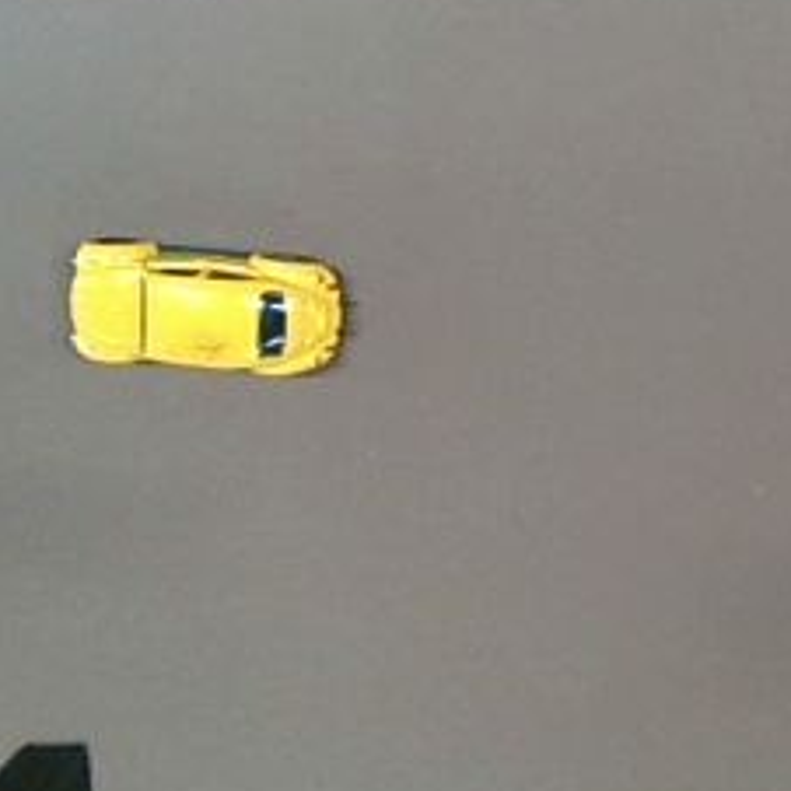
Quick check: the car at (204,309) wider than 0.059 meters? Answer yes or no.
no

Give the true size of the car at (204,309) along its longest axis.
around 0.106 meters

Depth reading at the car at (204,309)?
around 0.512 meters

